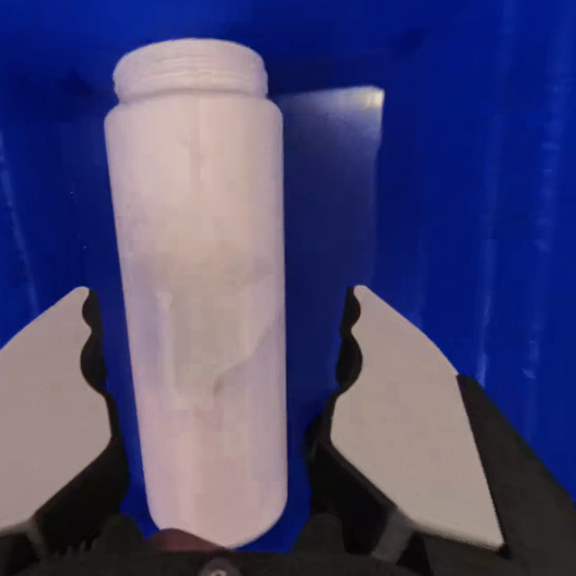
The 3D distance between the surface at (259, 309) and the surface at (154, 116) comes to 8 cm.
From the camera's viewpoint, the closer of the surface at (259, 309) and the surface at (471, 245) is the surface at (259, 309).
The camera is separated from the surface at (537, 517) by 6 cm.
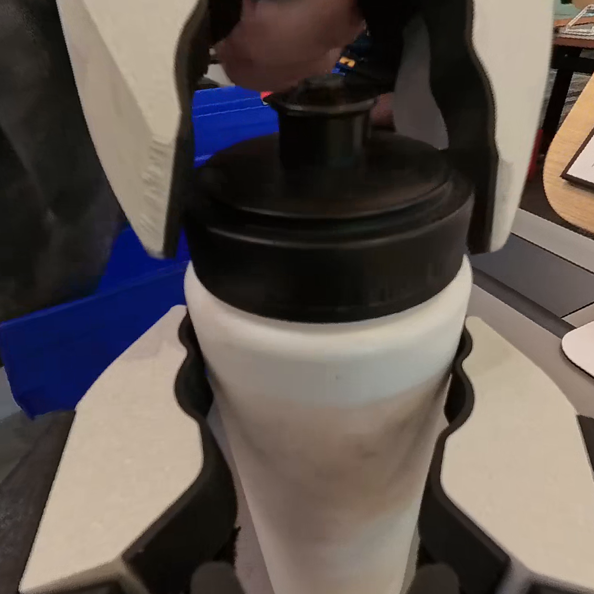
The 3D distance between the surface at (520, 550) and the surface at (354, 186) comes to 7 cm.
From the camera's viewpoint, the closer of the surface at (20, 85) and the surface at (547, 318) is the surface at (20, 85).
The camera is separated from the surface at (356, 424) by 9 cm.
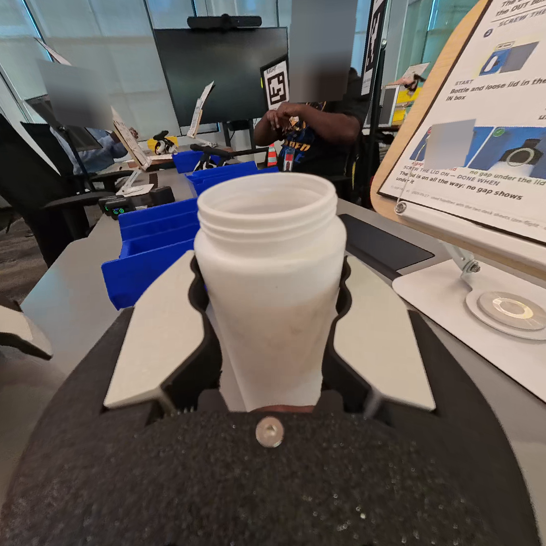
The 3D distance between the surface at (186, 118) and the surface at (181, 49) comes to 71 cm.
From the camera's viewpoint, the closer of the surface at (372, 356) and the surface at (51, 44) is the surface at (372, 356).
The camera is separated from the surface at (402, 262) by 39 cm.
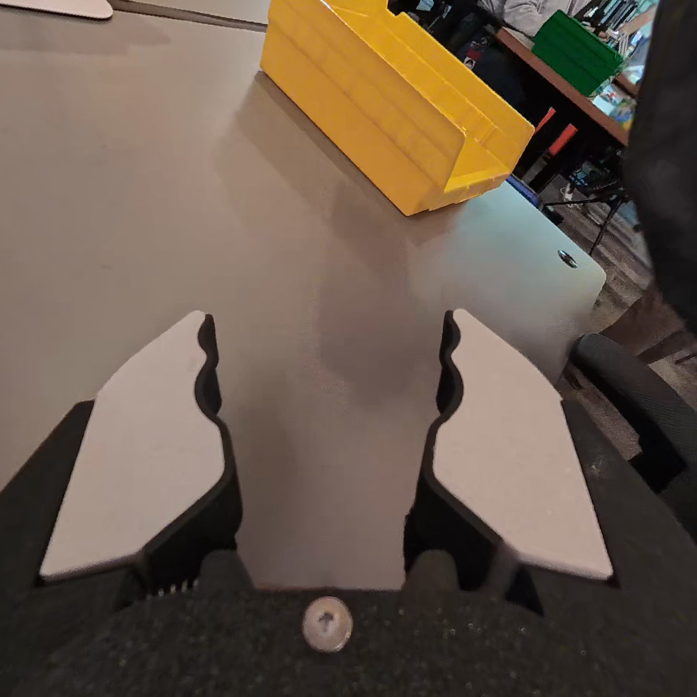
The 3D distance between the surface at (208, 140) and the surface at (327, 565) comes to 35 cm.
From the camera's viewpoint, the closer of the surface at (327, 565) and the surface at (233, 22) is the surface at (327, 565).
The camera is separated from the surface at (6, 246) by 22 cm.
